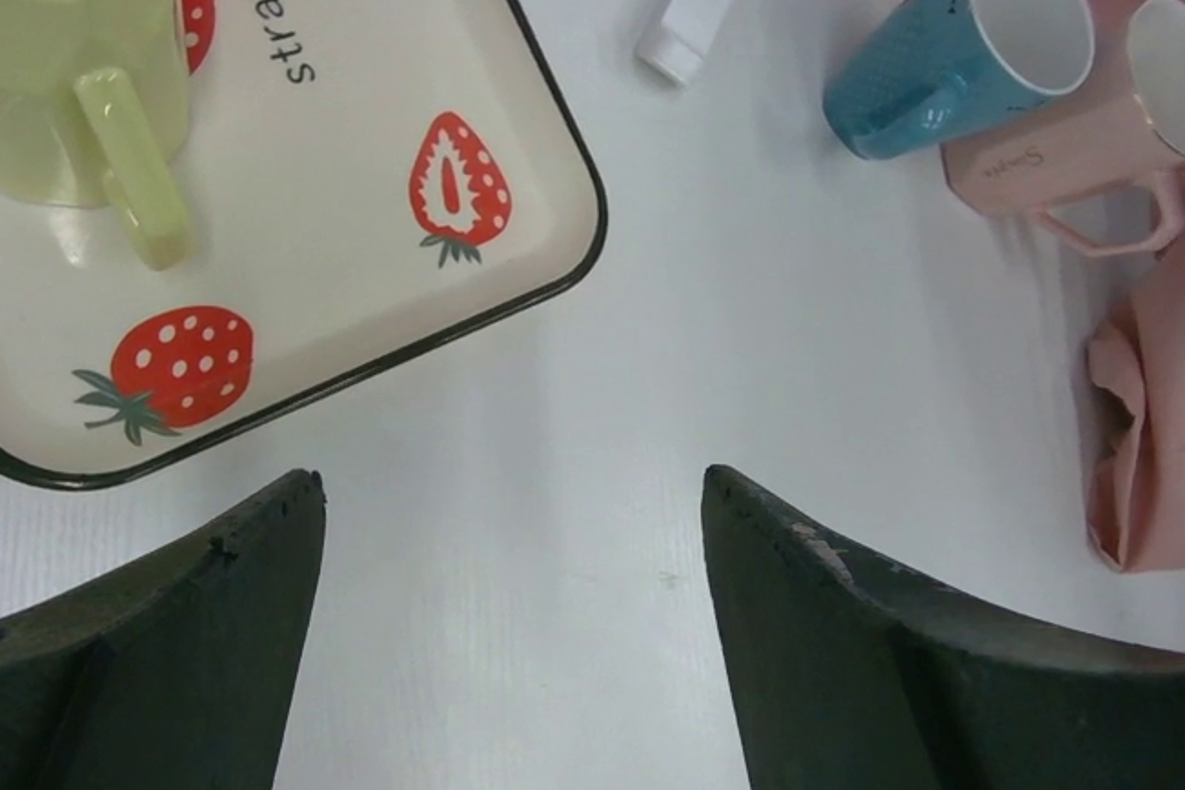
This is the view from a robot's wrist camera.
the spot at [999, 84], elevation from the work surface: 9.5 centimetres
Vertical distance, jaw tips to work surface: 17.1 centimetres
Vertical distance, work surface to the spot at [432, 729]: 0.0 centimetres
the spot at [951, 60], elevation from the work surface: 8.5 centimetres
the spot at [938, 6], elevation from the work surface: 8.6 centimetres
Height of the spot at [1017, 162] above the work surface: 4.6 centimetres
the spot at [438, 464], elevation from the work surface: 0.0 centimetres
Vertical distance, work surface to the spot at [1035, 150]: 5.9 centimetres
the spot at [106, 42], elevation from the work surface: 9.4 centimetres
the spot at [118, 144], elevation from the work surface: 7.4 centimetres
